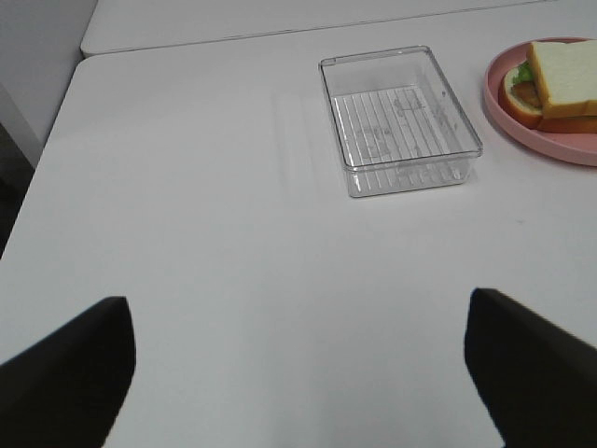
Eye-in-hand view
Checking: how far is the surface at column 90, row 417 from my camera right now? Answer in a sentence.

It's roughly 9.7 centimetres from the lens.

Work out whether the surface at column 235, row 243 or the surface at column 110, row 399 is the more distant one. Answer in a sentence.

That would be the surface at column 235, row 243.

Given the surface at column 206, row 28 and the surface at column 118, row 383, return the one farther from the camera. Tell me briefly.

The surface at column 206, row 28, I'd say.

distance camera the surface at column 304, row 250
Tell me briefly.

Roughly 43.3 centimetres from the viewpoint.

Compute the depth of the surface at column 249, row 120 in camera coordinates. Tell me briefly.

56.5 centimetres.

